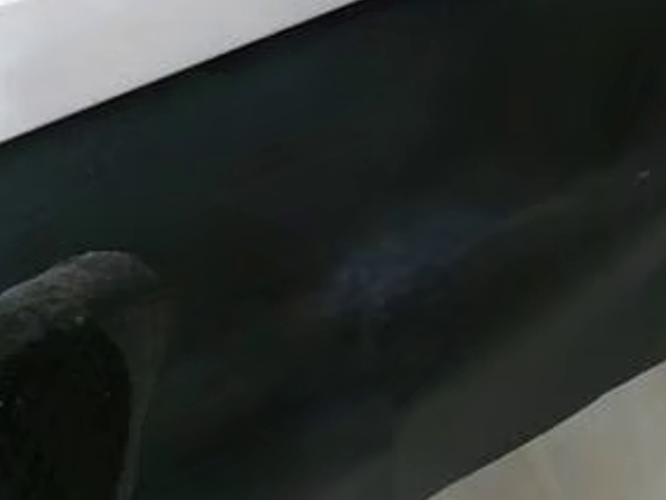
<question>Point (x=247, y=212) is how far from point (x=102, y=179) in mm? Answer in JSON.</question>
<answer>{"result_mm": 28}</answer>
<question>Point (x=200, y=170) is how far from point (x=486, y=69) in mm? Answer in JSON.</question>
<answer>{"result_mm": 65}</answer>
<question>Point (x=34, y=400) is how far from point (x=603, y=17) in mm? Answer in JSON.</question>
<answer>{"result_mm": 173}</answer>
